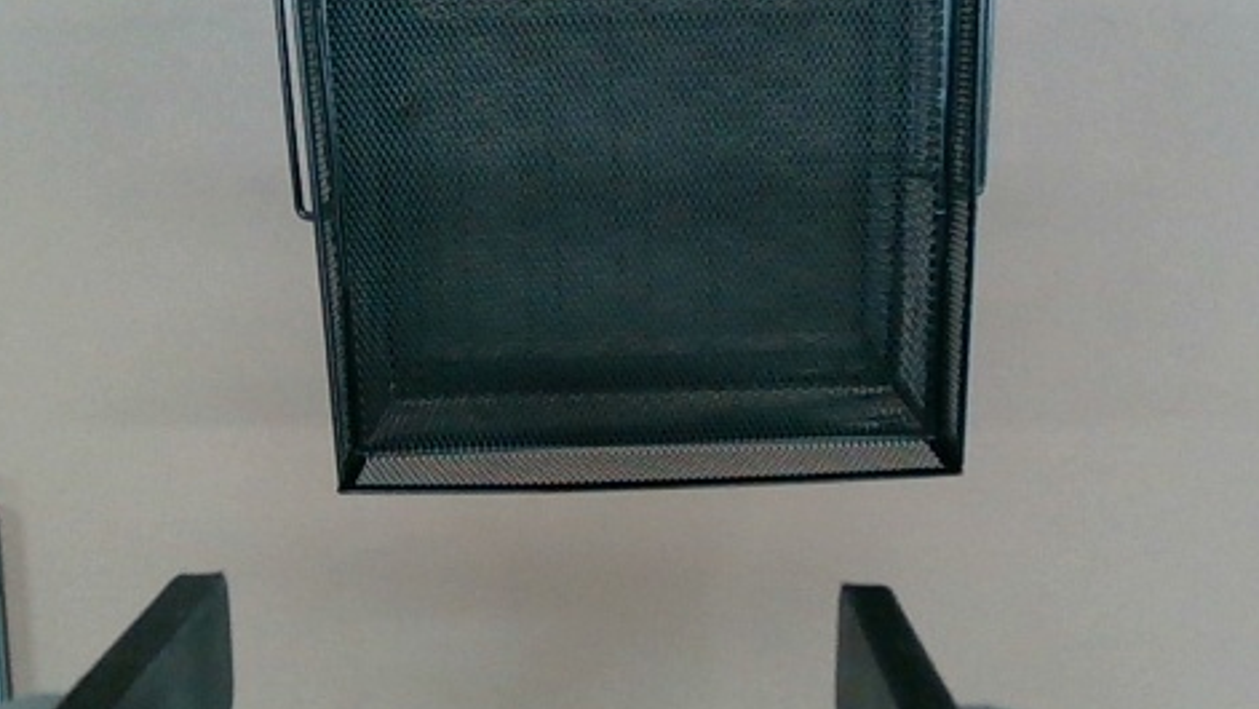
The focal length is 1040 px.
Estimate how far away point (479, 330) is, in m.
0.55
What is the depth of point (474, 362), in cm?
54.8
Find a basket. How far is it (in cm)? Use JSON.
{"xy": [637, 22], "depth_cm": 51.4}
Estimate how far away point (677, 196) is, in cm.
53.1
